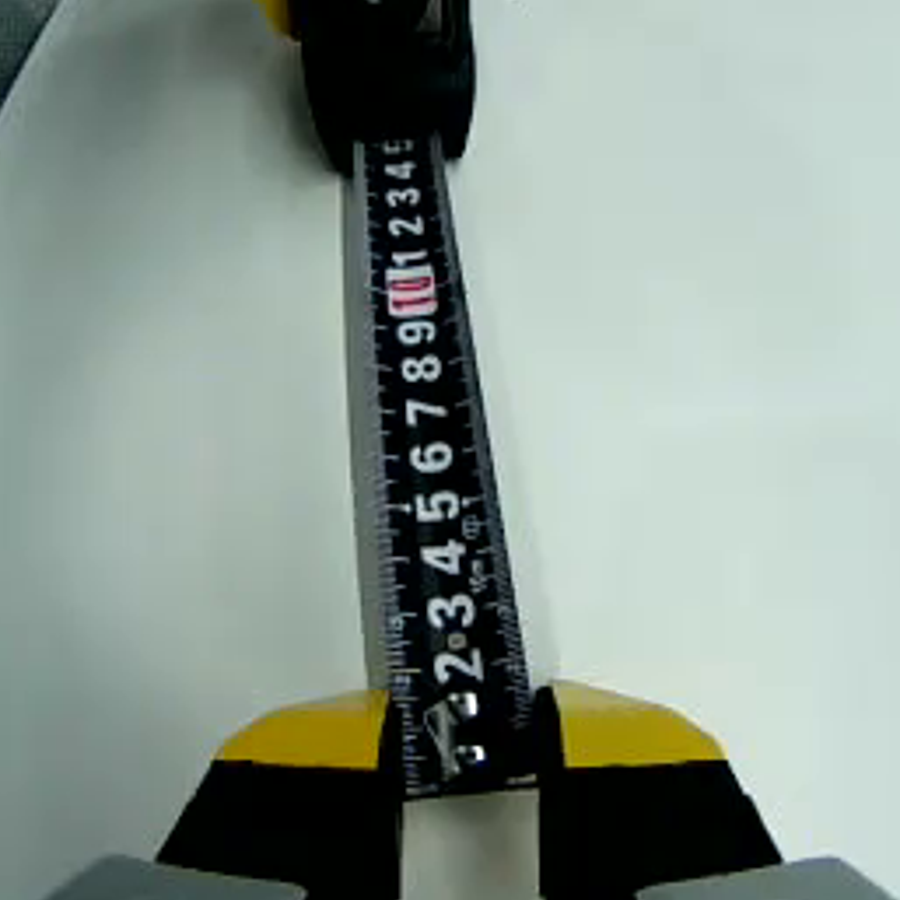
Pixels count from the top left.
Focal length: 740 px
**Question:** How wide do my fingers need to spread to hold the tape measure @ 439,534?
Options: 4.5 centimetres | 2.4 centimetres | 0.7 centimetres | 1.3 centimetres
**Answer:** 2.4 centimetres

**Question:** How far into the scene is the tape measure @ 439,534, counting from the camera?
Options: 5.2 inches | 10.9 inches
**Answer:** 5.2 inches

